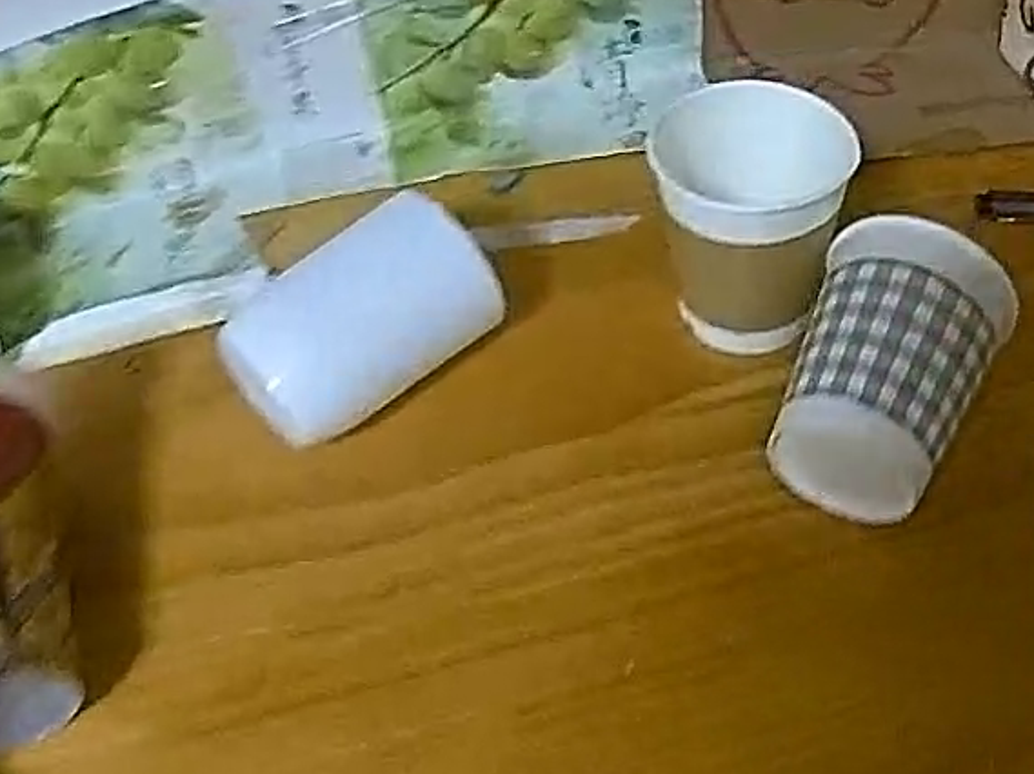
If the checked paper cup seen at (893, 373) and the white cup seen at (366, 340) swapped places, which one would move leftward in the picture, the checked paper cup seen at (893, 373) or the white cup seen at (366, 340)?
the checked paper cup
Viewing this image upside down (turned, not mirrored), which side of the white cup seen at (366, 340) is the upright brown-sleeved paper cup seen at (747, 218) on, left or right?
left
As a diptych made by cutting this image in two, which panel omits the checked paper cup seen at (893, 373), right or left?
left
